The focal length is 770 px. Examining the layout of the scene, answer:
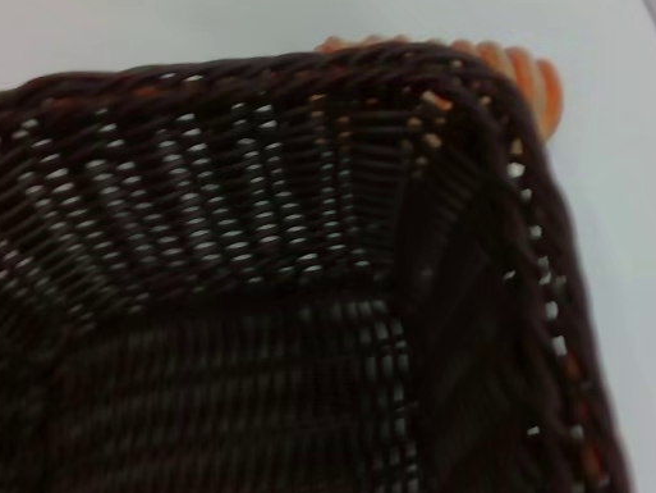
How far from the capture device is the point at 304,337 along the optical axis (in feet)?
1.273

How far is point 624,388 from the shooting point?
39.2 cm

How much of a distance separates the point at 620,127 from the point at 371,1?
17.4 cm

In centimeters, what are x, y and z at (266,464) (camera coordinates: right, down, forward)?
(-2.8, 10.1, 36.0)

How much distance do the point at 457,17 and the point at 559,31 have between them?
0.233 feet

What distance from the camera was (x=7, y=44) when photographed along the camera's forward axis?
47.6 cm

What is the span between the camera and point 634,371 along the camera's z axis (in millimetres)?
395

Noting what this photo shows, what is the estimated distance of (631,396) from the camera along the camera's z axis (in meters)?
0.390

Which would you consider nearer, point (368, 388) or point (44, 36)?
point (368, 388)

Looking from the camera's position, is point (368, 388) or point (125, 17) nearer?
point (368, 388)

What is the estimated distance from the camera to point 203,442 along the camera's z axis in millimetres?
365

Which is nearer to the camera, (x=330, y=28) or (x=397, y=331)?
(x=397, y=331)

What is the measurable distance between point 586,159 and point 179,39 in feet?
0.815

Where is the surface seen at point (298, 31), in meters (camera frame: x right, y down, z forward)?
(-0.017, -0.129, 0.470)

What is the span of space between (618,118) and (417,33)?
13.5cm

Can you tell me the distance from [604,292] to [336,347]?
149 millimetres

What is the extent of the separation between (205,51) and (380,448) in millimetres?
247

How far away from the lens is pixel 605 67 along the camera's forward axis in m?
0.500

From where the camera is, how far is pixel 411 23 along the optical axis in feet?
1.623

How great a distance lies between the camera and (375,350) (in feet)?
1.253

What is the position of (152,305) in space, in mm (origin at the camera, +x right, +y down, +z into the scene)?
(-88, 30, 396)
